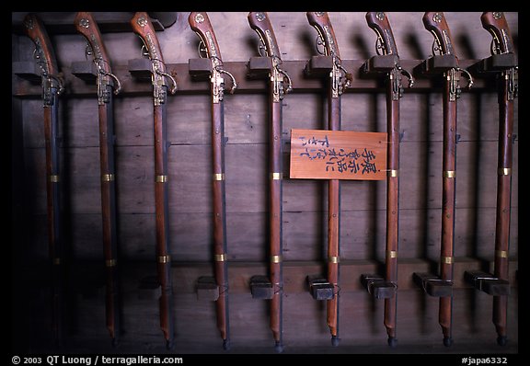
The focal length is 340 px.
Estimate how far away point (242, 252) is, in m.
1.418
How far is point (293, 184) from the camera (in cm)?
140.7
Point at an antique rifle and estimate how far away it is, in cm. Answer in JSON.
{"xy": [275, 166], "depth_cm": 126.3}
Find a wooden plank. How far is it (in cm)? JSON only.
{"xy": [338, 154], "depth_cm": 129.0}
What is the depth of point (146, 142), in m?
1.402
